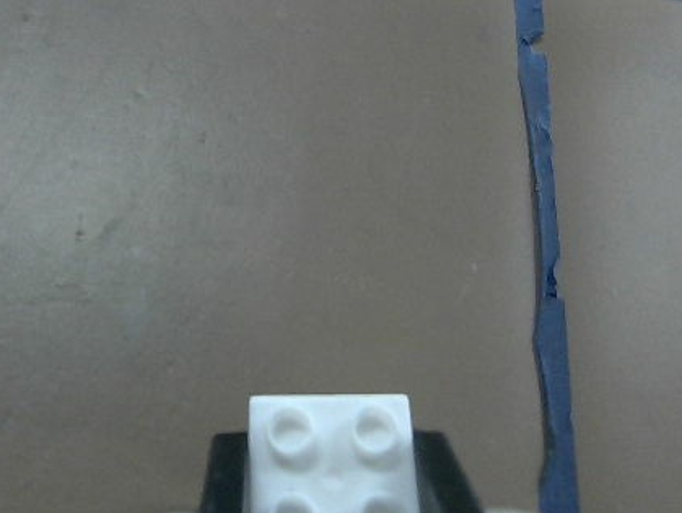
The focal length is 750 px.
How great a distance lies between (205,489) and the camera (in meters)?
0.136

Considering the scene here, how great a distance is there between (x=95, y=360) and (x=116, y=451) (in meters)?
0.024

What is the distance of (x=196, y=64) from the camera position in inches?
9.36

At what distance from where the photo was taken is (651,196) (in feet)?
0.785

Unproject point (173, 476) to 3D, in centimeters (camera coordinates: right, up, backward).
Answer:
(-4.1, -5.3, -18.3)

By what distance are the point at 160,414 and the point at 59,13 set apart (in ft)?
0.456

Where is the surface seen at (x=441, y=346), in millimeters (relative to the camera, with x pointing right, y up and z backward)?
(27, -24, -208)

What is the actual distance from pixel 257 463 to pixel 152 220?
3.61 inches

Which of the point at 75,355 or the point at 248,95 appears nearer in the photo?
the point at 75,355

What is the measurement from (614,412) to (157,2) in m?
0.189

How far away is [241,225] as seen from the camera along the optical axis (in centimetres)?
21.5

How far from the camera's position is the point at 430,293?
0.214 metres

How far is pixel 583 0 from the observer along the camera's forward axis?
274mm

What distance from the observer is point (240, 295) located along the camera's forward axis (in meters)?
0.206

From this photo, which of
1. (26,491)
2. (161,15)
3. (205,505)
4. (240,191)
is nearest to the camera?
(205,505)

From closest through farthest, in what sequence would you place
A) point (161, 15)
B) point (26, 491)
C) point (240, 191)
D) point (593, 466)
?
point (26, 491) → point (593, 466) → point (240, 191) → point (161, 15)

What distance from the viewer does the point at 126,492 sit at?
0.180 metres

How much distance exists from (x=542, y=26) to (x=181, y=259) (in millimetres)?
153

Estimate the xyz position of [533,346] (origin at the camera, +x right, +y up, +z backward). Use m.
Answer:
(0.052, -0.024, -0.212)

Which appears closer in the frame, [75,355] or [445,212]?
[75,355]

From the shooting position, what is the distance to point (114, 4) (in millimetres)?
244

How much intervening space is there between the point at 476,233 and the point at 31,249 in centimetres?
12.7
